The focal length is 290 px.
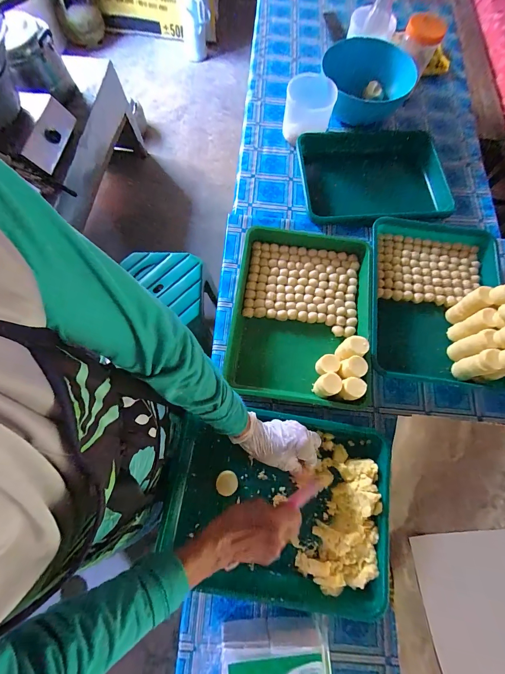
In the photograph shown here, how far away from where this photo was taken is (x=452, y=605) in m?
0.46

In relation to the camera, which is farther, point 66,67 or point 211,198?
point 211,198

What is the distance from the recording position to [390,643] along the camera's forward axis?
45.3 centimetres

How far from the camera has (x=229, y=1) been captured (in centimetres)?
184.3

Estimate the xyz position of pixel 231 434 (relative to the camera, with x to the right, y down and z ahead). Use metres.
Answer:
(-0.031, 0.146, 0.434)

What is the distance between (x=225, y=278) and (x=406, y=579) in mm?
609

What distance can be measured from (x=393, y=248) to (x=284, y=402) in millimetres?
416

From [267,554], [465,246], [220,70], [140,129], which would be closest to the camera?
[267,554]

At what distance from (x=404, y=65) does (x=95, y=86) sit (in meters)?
1.11

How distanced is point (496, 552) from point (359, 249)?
58.8 cm

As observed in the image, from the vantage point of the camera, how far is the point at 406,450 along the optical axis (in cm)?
48.7

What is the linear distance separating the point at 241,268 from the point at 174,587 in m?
0.53

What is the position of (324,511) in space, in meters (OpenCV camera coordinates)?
(0.124, 0.300, 0.502)

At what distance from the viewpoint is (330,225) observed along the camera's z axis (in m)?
0.67

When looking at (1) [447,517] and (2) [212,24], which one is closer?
(1) [447,517]

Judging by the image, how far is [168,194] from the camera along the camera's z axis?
169.2 centimetres

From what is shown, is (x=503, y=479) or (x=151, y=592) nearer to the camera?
(x=151, y=592)

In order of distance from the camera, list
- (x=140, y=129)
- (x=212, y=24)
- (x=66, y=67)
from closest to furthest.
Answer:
(x=66, y=67) < (x=140, y=129) < (x=212, y=24)

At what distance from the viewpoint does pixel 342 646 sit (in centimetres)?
44.9

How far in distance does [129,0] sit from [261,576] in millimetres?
2853

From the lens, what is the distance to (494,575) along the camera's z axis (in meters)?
0.47

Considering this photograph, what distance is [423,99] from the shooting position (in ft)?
2.53

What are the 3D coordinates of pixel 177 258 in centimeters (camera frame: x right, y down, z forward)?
(-24.6, -26.0, 95.9)
